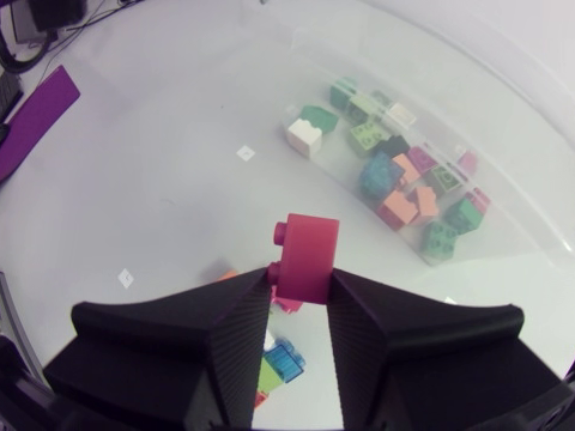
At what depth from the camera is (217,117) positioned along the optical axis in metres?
0.327

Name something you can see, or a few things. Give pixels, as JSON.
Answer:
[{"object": "clear container", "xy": [504, 138]}]

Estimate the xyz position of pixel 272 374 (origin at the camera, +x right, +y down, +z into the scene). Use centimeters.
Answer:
(-1.4, 13.1, 19.7)

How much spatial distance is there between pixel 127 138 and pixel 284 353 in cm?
33.3

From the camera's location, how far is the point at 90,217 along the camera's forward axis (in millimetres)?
283

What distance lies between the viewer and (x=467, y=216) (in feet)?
0.510

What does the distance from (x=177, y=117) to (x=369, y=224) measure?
27.8cm

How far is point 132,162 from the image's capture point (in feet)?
1.010

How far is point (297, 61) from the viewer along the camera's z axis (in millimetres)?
142

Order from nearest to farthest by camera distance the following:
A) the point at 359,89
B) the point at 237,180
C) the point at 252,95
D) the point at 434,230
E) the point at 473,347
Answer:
the point at 473,347
the point at 359,89
the point at 434,230
the point at 237,180
the point at 252,95

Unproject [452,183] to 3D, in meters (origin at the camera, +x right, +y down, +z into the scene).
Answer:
(0.101, -0.019, 0.145)

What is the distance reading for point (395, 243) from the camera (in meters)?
0.266

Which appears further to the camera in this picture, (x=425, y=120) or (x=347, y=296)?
(x=425, y=120)

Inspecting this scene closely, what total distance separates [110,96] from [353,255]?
1.469ft

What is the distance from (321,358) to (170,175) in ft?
0.841

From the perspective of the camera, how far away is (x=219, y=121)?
325 mm

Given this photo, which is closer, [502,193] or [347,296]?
[347,296]

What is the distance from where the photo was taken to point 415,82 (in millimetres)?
264
